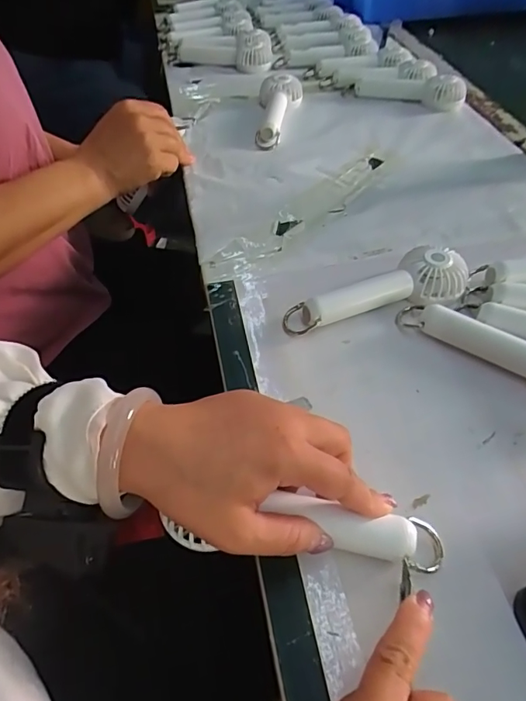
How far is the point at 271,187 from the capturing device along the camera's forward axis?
0.542m

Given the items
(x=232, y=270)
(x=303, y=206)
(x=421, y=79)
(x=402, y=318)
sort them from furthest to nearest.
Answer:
(x=421, y=79)
(x=303, y=206)
(x=232, y=270)
(x=402, y=318)

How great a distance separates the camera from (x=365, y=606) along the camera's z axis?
0.270 metres

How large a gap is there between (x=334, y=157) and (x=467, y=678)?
0.518m

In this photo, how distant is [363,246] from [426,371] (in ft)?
0.502

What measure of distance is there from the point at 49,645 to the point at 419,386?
0.956 ft

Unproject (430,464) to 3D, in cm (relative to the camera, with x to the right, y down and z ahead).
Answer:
(11.1, 7.6, 32.3)

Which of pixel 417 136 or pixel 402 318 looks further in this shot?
pixel 417 136

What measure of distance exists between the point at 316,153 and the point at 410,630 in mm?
516

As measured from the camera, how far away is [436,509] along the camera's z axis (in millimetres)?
305

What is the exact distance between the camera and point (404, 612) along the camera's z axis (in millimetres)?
234

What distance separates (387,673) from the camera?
20.8 centimetres

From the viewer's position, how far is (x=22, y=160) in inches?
18.11

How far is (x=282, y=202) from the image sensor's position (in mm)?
516

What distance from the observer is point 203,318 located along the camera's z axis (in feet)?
2.656

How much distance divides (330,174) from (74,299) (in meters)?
0.324

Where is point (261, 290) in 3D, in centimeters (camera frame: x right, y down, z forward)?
(-0.2, -5.4, 43.3)

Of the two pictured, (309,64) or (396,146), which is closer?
(396,146)

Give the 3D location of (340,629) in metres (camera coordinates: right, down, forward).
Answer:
(0.041, 0.149, 0.260)

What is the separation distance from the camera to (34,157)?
0.475 m

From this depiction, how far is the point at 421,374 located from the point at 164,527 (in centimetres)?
21.8

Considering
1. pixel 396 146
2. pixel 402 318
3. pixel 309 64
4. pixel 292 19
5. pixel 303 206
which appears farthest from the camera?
pixel 292 19
